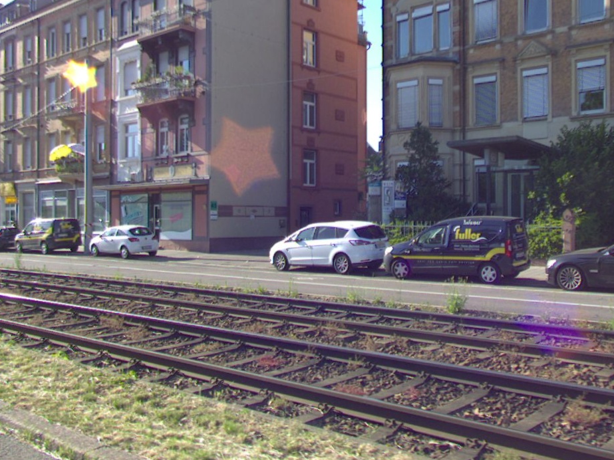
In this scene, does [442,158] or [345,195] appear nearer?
[442,158]

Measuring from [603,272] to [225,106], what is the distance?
73.3ft

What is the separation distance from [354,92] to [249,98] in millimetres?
8773

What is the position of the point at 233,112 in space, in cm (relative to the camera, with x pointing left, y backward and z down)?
(384, -3421, -593)

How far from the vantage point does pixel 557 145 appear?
2483cm

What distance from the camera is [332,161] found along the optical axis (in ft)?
130

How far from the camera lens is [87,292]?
15.3m

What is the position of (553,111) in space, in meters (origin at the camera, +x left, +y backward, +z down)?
(-10.27, -27.49, -4.81)

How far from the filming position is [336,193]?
40.0 m

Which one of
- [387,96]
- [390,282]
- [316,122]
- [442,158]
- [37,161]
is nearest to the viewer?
[390,282]

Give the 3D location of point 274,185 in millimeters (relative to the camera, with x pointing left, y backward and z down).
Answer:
(1780, -36575, -2406)

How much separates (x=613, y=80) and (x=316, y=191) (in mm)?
17537

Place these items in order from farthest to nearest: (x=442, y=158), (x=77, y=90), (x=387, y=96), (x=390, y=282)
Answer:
(x=77, y=90) → (x=387, y=96) → (x=442, y=158) → (x=390, y=282)

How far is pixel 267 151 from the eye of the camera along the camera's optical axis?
118 ft

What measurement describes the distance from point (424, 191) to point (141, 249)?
13.3m

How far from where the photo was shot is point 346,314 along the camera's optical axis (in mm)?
11016

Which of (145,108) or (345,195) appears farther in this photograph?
(345,195)

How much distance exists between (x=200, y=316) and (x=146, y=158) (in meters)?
27.1

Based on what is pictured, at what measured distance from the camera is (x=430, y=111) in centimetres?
3028

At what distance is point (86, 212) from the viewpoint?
42282mm

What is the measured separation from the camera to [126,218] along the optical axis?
38.1 m

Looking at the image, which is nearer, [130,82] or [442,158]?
[442,158]

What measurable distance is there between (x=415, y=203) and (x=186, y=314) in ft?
61.1
